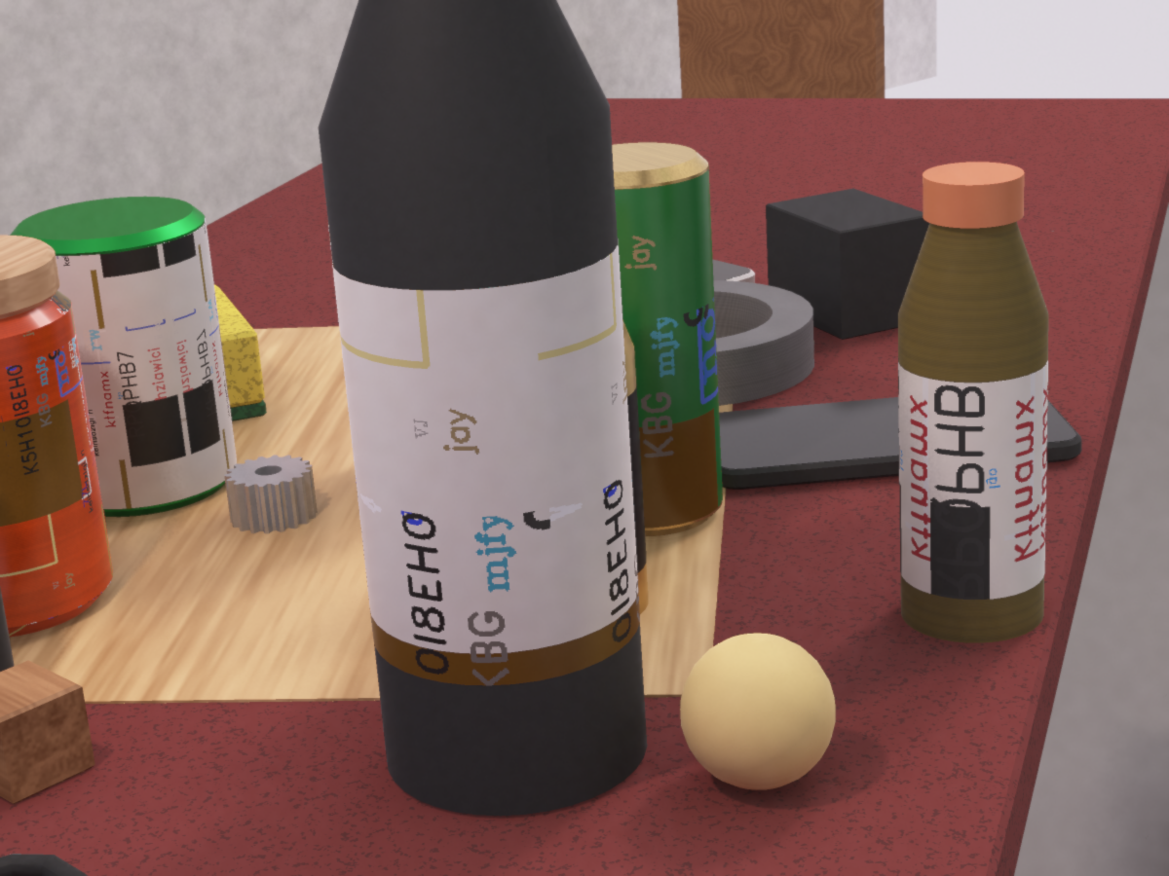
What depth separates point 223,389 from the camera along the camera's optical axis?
31.62 inches

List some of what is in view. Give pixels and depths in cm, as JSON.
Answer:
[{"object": "can", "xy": [145, 346], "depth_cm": 76.6}, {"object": "box", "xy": [845, 257], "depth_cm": 93.1}]

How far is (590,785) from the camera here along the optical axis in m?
0.568

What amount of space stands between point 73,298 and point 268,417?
0.490ft

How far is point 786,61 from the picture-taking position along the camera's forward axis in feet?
12.688

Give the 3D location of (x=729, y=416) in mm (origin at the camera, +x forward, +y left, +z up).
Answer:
(830, -58, 9)

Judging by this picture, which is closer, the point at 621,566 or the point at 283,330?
the point at 621,566

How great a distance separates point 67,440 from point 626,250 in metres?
0.198

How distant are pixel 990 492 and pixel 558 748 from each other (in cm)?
16.3

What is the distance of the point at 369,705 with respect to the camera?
632 millimetres

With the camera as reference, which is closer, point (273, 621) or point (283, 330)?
point (273, 621)

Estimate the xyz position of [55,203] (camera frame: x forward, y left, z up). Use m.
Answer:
(4.382, 1.129, 0.500)

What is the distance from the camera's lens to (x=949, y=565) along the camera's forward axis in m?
0.639

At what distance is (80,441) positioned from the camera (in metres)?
0.691

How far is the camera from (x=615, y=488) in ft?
1.808

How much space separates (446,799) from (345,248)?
0.511ft

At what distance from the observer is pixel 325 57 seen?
4.757m

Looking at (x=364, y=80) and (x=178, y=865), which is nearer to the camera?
(x=364, y=80)
